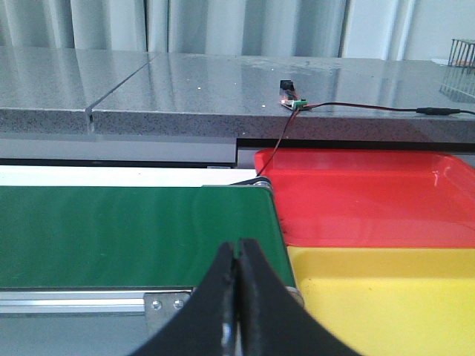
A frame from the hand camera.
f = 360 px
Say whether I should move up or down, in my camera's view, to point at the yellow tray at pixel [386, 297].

down

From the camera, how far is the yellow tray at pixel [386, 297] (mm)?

349

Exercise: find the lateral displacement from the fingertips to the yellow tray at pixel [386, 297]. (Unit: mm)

139 right

